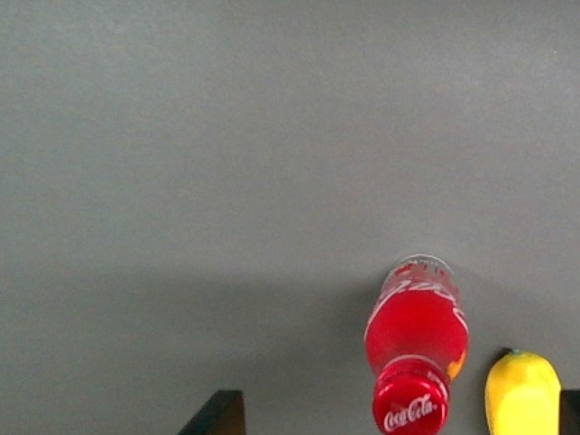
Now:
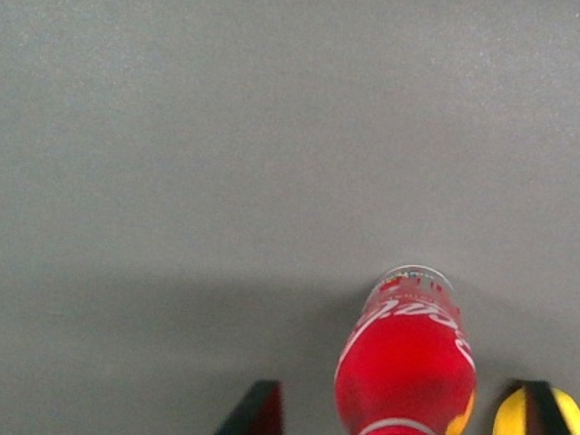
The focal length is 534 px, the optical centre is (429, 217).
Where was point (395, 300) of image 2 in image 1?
[408, 280]
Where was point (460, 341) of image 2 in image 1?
[456, 310]
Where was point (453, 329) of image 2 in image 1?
[452, 301]
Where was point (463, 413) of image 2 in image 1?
[458, 360]
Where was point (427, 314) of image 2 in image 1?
[432, 290]
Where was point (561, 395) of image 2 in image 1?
[539, 359]
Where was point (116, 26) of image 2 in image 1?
[181, 62]
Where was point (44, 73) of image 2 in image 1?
[124, 100]
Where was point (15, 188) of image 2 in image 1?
[101, 192]
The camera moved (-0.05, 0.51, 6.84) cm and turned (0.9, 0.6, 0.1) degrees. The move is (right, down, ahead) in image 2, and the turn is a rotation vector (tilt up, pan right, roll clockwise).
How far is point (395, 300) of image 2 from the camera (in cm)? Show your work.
Same point in image 1: (408, 280)
Lens distortion: small
Without the rotation = (408, 280) rotated by (-0.9, -0.6, -0.1) degrees = (402, 289)
Parallax in y = 289 - 300 = -11 px
Pixels from centre = 289 - 217 = 72 px
Depth = (focal length * move down - pixels from centre * move ahead) / parallax = (534 * 0.51 - 72 * 6.84) / (-11) = (272.34 - 492.48) / (-11) = -220.14 / (-11) = 20.0 cm
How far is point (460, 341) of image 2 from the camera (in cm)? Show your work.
Same point in image 1: (456, 310)
Lens distortion: small
Without the rotation = (456, 310) rotated by (-0.9, -0.6, -0.1) degrees = (451, 319)
Parallax in y = 319 - 341 = -22 px
Pixels from centre = 319 - 217 = 102 px
Depth = (focal length * move down - pixels from centre * move ahead) / parallax = (534 * 0.51 - 102 * 6.84) / (-22) = (272.34 - 697.68) / (-22) = -425.34 / (-22) = 19.3 cm
